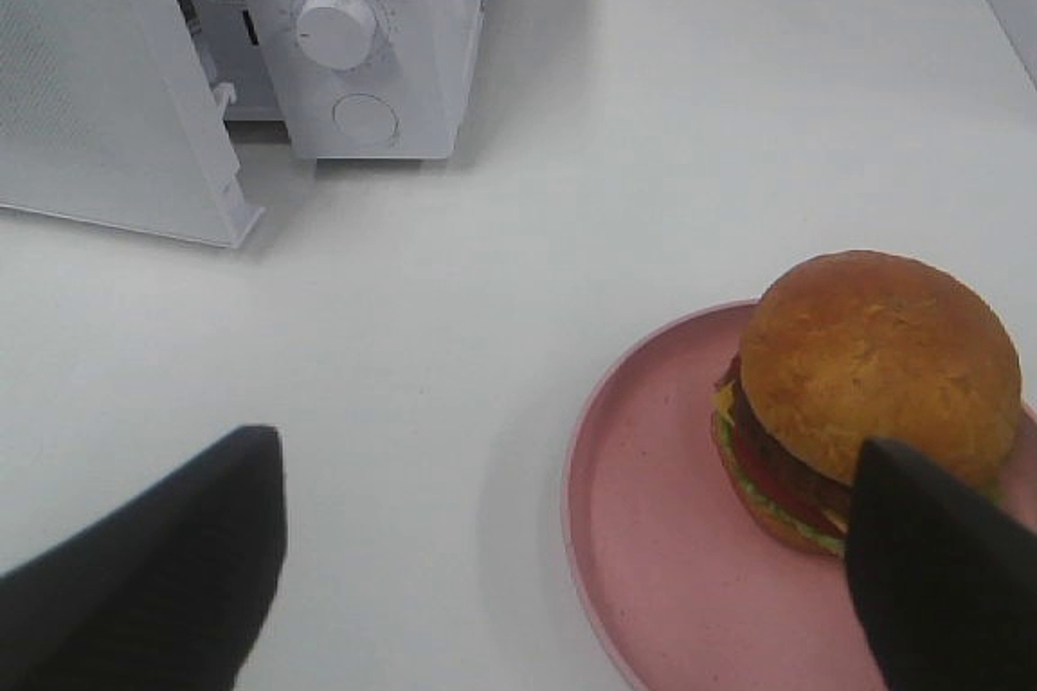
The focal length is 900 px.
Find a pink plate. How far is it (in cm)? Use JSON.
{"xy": [730, 627], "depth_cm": 32.6}
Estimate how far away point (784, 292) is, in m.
0.330
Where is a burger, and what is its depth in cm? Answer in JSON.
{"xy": [866, 346], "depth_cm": 29.8}
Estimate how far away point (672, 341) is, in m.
0.397
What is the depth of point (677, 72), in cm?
57.7
